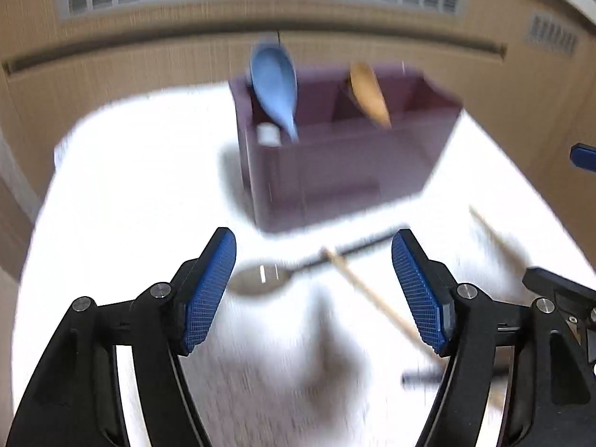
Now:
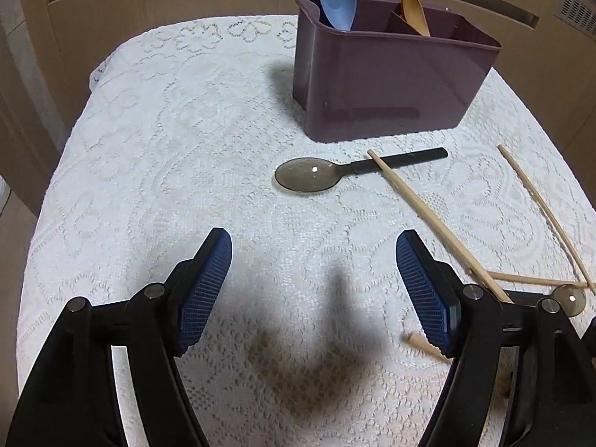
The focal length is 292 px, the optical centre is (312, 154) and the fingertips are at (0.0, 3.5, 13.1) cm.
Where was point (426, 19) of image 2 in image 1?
[380, 87]
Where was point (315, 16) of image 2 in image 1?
[247, 119]
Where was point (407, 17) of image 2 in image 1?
[357, 91]
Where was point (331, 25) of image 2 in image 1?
[270, 118]
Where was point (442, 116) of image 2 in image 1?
[404, 181]
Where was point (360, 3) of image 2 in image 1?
[301, 88]
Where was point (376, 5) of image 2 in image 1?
[320, 86]
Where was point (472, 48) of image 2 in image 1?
[431, 114]
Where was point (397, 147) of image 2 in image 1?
[353, 234]
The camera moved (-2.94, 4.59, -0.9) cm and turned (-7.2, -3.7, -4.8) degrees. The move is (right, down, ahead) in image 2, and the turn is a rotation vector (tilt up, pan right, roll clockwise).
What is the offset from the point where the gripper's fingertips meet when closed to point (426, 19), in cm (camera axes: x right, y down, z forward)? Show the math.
In image 1: (380, 87)
Lens distortion: too large to triangulate
Estimated depth ~ 26.1 cm
Right of the camera ~ 11.7 cm
Down from the camera ~ -13.9 cm
Offset = (right, down, depth) - fingertips = (11.7, -13.9, 26.1) - (0.0, 3.5, 13.1) = (11.7, -17.4, 13.0) cm
Between the fingers? no
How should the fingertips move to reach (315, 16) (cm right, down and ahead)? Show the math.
In image 1: (247, 119)
Lens distortion: too large to triangulate
Estimated depth ~ 18.4 cm
Right of the camera ~ 0.2 cm
Down from the camera ~ -9.5 cm
Offset = (right, down, depth) - fingertips = (0.2, -9.5, 18.4) - (0.0, 3.5, 13.1) = (0.2, -13.0, 5.3) cm
Between the fingers? no
